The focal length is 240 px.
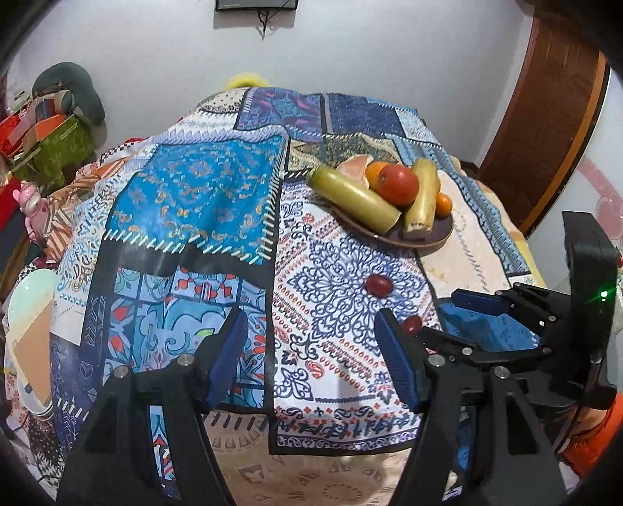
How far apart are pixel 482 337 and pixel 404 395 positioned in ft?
0.673

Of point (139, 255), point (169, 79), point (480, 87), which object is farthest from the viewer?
point (480, 87)

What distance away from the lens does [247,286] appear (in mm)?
207

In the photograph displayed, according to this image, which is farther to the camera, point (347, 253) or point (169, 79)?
point (169, 79)

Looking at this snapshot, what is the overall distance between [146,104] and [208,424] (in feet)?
4.903

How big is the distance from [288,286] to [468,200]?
37.9 cm

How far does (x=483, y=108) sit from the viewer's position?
1.383 m

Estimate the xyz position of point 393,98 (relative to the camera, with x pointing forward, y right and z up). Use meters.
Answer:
(1.279, 0.534, 1.006)

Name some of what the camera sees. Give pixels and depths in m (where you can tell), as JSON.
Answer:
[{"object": "pomelo wedge", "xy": [352, 167], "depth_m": 0.315}, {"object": "wooden door", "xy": [545, 117]}, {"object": "dark plate", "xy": [436, 238], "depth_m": 0.273}, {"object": "patchwork bedspread", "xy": [194, 195], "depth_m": 0.259}, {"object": "red tomato", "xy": [399, 184], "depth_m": 0.239}]

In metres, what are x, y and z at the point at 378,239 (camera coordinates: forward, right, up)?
(0.280, 0.079, 0.014)

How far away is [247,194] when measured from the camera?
0.301 m

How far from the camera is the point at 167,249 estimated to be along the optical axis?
22.3 cm

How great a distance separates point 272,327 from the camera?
0.613 ft

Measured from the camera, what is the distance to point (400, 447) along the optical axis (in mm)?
128

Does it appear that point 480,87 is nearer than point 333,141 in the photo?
No

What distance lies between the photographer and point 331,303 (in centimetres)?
22.0

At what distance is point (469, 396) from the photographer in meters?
0.058

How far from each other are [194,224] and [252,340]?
5.51 inches
